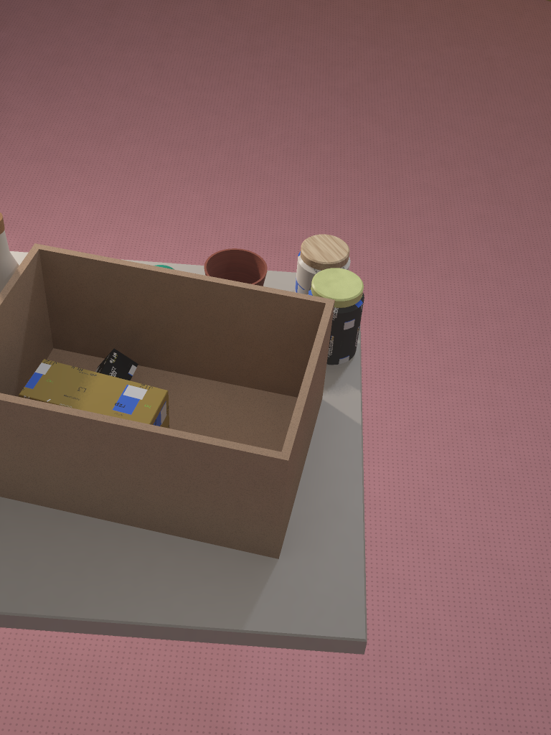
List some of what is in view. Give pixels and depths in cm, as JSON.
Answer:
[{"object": "jar", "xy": [344, 310], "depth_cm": 122.9}]

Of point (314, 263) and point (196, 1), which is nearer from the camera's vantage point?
point (314, 263)

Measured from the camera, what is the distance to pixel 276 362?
1214 mm

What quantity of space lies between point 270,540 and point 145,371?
0.333m

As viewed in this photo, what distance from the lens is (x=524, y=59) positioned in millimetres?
3752

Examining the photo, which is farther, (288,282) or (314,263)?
(288,282)

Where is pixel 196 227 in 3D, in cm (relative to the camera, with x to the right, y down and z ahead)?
(-23.4, -41.8, 283.2)

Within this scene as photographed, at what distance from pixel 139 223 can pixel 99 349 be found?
1.618 m

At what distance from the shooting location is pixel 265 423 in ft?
3.977

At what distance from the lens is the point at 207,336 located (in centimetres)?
121.0

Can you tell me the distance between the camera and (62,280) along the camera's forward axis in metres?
1.201

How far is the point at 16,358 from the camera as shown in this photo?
3.841ft

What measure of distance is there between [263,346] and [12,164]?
2088 mm

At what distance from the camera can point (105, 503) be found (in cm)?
107.1

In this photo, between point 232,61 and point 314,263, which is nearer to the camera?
point 314,263

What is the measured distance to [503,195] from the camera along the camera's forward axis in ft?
9.992

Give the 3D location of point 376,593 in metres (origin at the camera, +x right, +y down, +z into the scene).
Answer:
(0.207, 0.463, 1.954)

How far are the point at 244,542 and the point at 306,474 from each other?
13.7 cm
